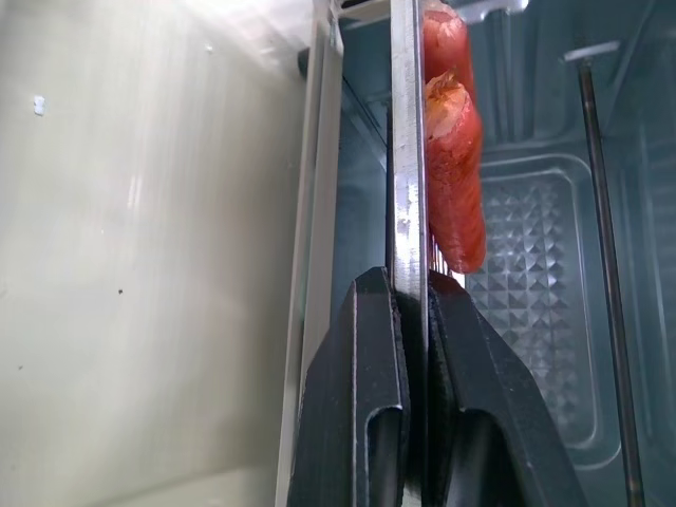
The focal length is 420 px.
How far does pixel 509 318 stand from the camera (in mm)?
257

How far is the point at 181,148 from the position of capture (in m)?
0.186

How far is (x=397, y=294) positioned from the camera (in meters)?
0.077

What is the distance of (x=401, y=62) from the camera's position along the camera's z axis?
3.79 inches

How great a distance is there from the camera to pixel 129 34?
0.163 meters

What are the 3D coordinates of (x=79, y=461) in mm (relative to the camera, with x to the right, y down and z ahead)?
(-80, 66, 130)

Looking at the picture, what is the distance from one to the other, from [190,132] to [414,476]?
175mm

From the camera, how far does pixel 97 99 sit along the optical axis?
14.7 cm

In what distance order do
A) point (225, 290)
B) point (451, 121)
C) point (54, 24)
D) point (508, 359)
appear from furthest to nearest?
point (225, 290) → point (54, 24) → point (451, 121) → point (508, 359)

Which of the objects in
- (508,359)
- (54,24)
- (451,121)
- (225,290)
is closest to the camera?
(508,359)

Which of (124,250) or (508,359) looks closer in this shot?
(508,359)

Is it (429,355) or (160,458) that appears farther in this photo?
(160,458)

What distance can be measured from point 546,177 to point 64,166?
0.862 ft

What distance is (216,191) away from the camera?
0.675ft

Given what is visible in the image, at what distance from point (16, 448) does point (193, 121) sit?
0.470 ft

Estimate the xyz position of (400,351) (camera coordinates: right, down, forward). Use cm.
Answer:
(1.1, 1.5, 6.4)

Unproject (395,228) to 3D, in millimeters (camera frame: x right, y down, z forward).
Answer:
(12, -5, 83)

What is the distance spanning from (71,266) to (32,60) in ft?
0.210

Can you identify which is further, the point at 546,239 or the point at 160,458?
the point at 546,239

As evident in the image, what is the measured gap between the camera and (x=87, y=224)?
14.0 centimetres

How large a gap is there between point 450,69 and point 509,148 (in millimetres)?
196

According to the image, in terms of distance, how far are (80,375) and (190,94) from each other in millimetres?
130

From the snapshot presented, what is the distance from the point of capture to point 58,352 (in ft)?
0.416
